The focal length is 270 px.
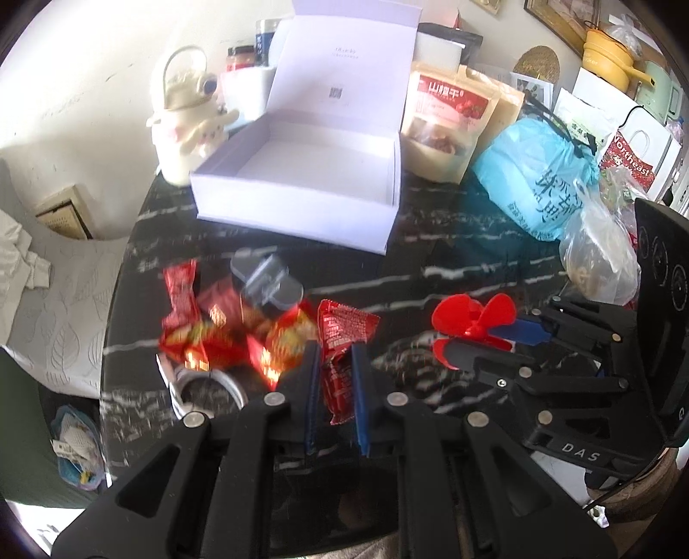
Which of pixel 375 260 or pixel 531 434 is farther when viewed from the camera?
pixel 375 260

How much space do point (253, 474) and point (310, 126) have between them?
0.432 meters

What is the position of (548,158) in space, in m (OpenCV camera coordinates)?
(0.281, -0.156, 0.240)

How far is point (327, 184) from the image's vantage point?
1.059 feet

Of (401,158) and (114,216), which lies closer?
(401,158)

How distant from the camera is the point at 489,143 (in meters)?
0.347

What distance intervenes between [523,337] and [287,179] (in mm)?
308

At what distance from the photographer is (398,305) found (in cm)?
22.9

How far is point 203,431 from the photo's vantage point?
0.175 ft

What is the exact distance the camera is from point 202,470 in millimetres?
46

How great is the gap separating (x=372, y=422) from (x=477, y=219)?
34.7 centimetres

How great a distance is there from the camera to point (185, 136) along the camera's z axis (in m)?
0.238

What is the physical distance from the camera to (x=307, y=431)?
0.063m

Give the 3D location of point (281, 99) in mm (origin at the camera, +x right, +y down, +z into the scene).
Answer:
(-87, -284, 349)

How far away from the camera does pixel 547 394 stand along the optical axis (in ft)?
0.242

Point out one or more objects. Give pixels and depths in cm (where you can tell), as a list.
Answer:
- blue bag (539,176): 25.6 cm
- cream kettle-shaped bottle (190,125): 23.5 cm
- clear plastic bag (599,254)
- red snack packet (342,344): 11.2 cm
- white cable coil (202,386)

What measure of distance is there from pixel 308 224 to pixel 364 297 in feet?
0.294

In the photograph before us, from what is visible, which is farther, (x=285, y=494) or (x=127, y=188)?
(x=127, y=188)
